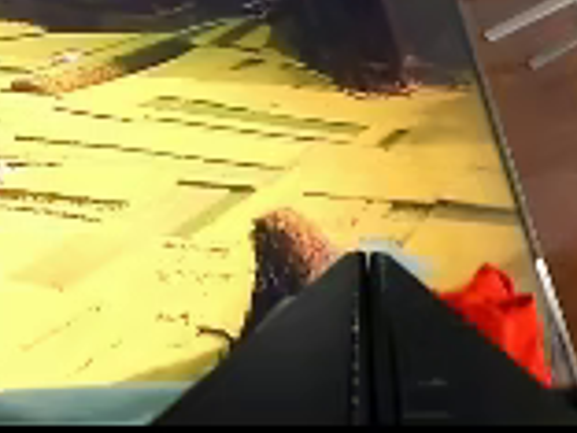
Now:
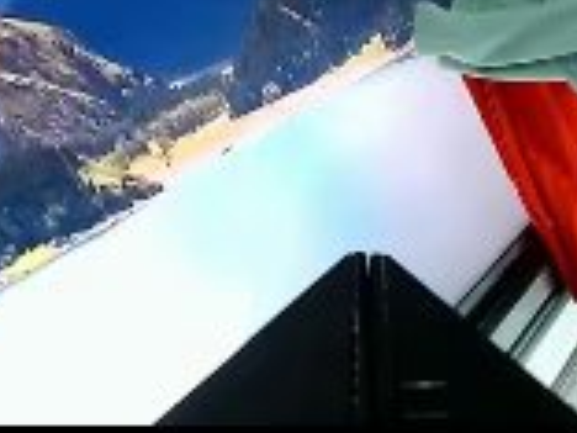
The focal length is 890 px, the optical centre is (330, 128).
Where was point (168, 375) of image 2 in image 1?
out of view
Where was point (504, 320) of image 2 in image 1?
out of view
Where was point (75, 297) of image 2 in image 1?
out of view
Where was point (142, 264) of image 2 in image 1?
out of view
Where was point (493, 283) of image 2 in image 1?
out of view
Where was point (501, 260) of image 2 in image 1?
out of view
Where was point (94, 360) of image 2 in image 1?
out of view
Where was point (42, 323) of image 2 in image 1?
out of view
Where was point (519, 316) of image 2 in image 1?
out of view
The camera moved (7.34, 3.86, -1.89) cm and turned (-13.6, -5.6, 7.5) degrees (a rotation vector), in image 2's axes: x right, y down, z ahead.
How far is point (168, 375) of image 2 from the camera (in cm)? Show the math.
In image 1: out of view, so can't triangulate
Estimated depth ≈ 53.6 cm
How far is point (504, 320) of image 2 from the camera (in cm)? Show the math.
In image 1: out of view, so can't triangulate
Estimated depth ≈ 80.4 cm
